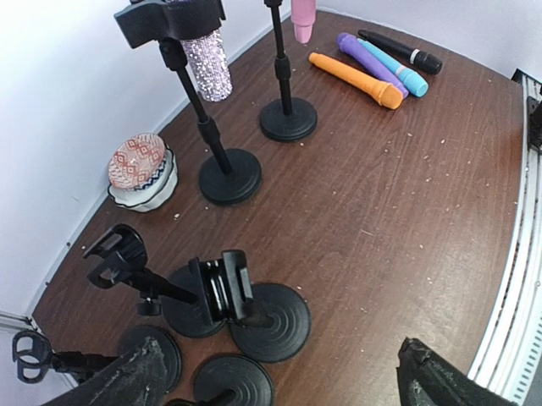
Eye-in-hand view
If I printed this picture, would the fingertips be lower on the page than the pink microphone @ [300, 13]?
yes

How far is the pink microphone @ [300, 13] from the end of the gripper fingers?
36.9 cm

